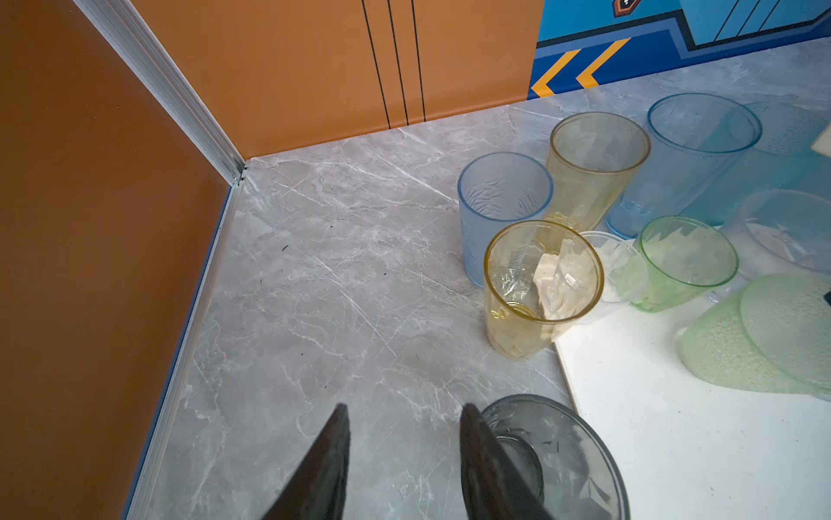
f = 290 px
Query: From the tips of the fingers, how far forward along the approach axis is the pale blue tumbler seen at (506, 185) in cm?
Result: approx. 25 cm
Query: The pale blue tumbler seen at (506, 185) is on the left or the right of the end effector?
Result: right
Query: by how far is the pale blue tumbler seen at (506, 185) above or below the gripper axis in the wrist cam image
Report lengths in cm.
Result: up by 1 cm
